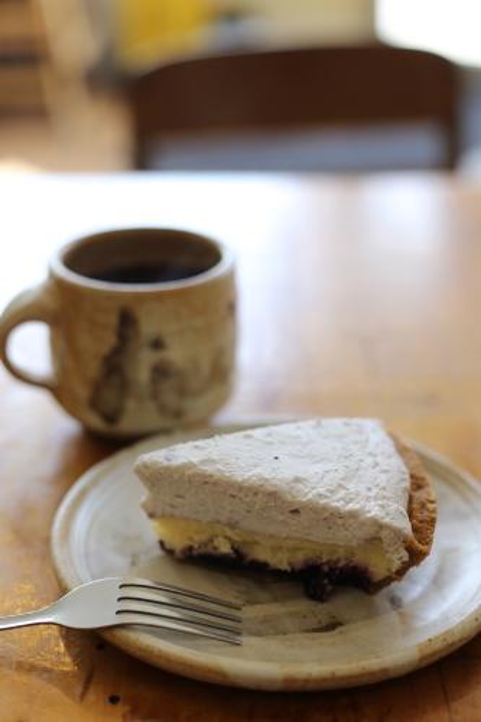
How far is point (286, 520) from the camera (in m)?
0.54
